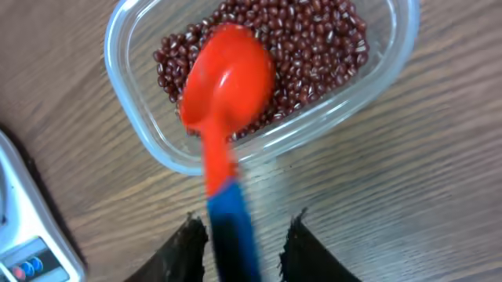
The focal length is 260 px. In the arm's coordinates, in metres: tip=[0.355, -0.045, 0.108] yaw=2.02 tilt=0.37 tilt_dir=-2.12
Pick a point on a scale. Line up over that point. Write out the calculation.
Scale: at (39, 258)
Going straight down, the gripper lands at: (279, 165)
Gap right in the image ≈ -0.239 m
Gap up in the image ≈ -0.105 m
Image right, in the arm's axes = (cos(yaw), sin(yaw)) = (cos(2.02), sin(2.02)) = (-0.434, 0.901)
Image up, in the arm's axes = (-sin(yaw), cos(yaw)) = (-0.901, -0.434)
Move = gap right × image right + gap up × image up = -0.239 × (-0.434, 0.901) + (-0.105) × (-0.901, -0.434) = (0.198, -0.170) m
Goal = tip + move = (0.355, -0.045) + (0.198, -0.170) = (0.553, -0.215) m
Length of the move = √(0.198² + (-0.170)²) = 0.261 m
Lined up before the move (within 0.02 m)? 0.261 ≥ 0.02, so no
